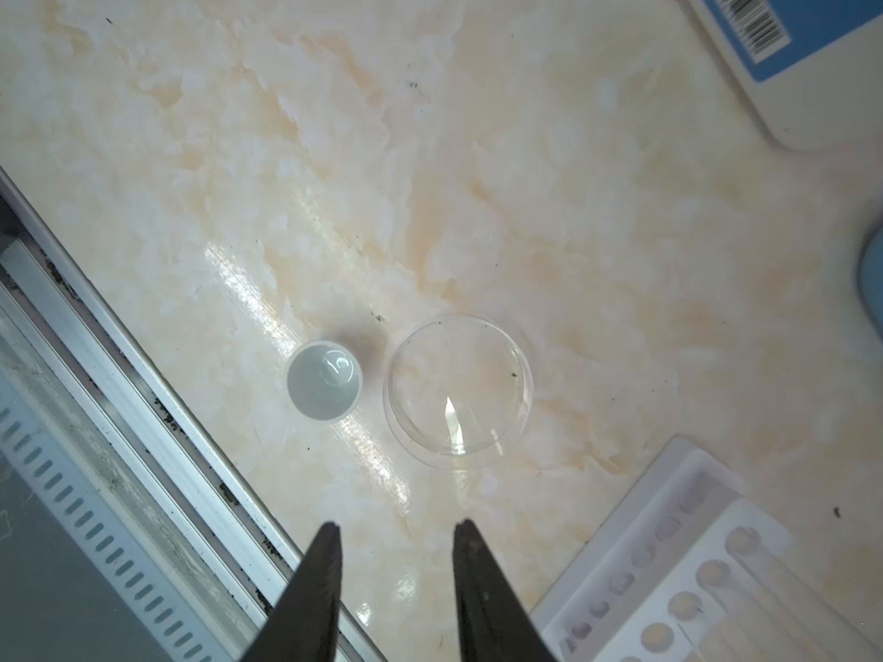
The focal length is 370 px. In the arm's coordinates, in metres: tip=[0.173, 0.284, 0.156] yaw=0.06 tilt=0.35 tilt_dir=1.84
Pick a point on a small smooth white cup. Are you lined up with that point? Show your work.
Small smooth white cup: pixel (325, 382)
Spot straight below the gripper: (407, 386)
Error right in the picture ≈ -0.045 m
Error up in the picture ≈ 0.010 m
Picture right, in the arm's axes = (cos(yaw), sin(yaw)) = (cos(0.06), sin(0.06)) = (0.998, 0.060)
Picture up, in the arm's axes = (-sin(yaw), cos(yaw)) = (-0.060, 0.998)
Move = error right × picture right + error up × picture up = -0.045 × (0.998, 0.060) + 0.010 × (-0.060, 0.998) = (-0.046, 0.007) m
Goal = tip + move = (0.173, 0.284) + (-0.046, 0.007) = (0.127, 0.291) m
Distance to move = √((-0.046)² + 0.007²) = 0.047 m
Lined up (within 0.02 m)? 0.047 ≥ 0.02, so no
